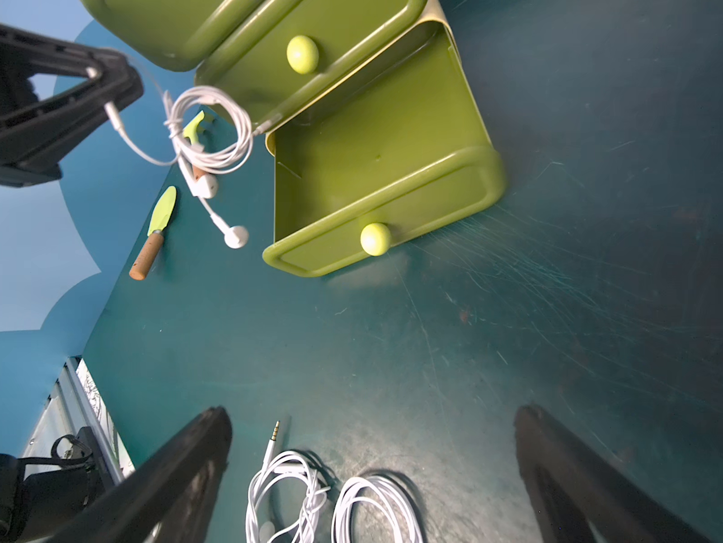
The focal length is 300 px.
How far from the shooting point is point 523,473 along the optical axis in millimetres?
97

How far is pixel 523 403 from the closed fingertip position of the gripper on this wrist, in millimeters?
135

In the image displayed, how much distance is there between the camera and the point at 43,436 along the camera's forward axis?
0.561 metres

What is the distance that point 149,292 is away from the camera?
0.509 meters

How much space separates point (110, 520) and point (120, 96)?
207 millimetres

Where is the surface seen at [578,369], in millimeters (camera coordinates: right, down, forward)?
(126, 52, 177)

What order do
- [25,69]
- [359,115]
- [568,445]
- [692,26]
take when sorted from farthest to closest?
[359,115] → [692,26] → [25,69] → [568,445]

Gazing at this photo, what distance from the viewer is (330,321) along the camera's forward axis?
28.5 centimetres

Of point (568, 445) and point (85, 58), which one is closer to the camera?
point (568, 445)

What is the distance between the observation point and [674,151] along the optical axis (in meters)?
0.181

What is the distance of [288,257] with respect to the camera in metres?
0.256

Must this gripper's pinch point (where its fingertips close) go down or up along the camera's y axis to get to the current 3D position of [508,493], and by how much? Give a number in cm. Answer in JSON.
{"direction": "down", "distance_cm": 7.2}

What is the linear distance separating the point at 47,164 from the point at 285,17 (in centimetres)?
17.6

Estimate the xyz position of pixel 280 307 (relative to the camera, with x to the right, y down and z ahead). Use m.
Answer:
(-0.086, 0.034, 0.327)

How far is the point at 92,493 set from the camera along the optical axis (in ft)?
1.295

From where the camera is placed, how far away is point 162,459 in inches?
2.84

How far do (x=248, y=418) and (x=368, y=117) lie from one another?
312 mm

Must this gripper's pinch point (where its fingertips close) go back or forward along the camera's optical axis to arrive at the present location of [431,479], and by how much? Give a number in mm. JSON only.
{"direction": "forward", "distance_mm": 105}

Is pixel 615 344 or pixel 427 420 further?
pixel 427 420

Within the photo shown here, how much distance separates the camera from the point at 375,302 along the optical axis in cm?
26.5

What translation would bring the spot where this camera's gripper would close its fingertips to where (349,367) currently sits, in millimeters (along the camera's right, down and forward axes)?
(-11, 28, 163)

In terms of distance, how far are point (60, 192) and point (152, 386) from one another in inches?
15.75

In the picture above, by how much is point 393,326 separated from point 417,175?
0.115m

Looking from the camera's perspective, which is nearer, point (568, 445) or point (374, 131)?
point (568, 445)

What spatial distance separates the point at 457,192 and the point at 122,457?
0.504 meters

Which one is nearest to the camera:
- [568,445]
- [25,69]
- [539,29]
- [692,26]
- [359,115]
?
[568,445]

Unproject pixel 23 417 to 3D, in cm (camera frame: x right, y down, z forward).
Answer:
(-64.1, 25.7, 59.0)
